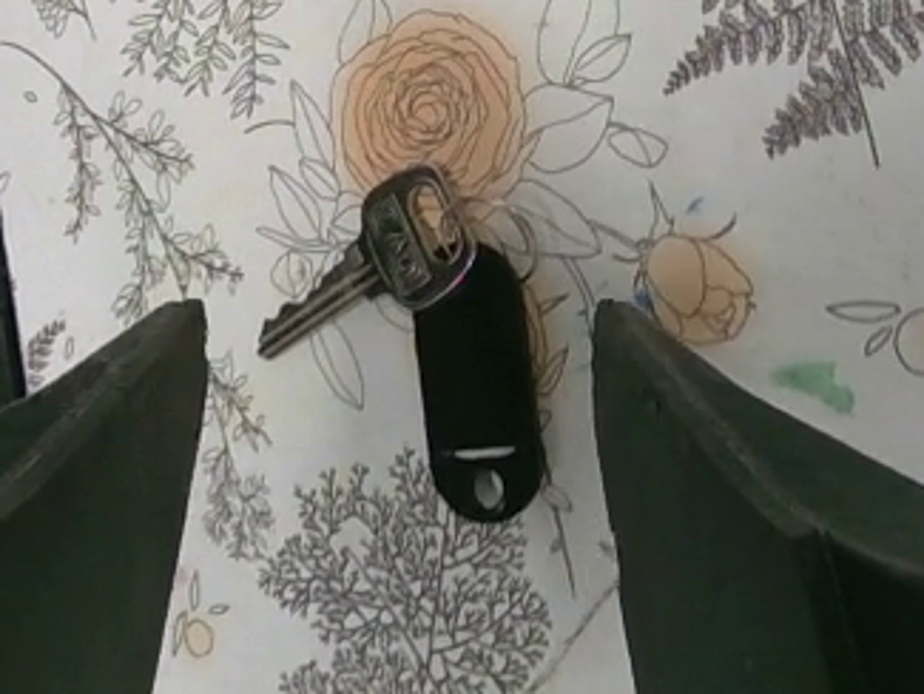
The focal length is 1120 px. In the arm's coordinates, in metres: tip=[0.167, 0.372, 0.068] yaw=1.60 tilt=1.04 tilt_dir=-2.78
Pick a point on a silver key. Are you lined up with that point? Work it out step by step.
Silver key: pixel (413, 254)
Spot straight below the gripper: (539, 314)
Error right in the image ≈ -0.024 m
Error up in the image ≈ 0.011 m
Image right, in the arm's axes = (cos(yaw), sin(yaw)) = (cos(1.60), sin(1.60)) = (-0.029, 1.000)
Image up, in the arm's axes = (-sin(yaw), cos(yaw)) = (-1.000, -0.029)
Move = error right × image right + error up × image up = -0.024 × (-0.029, 1.000) + 0.011 × (-1.000, -0.029) = (-0.010, -0.024) m
Target = tip + move = (0.167, 0.372) + (-0.010, -0.024) = (0.157, 0.348) m
Distance to move = √((-0.010)² + (-0.024)²) = 0.026 m
Lined up (within 0.02 m)? 0.026 ≥ 0.02, so no
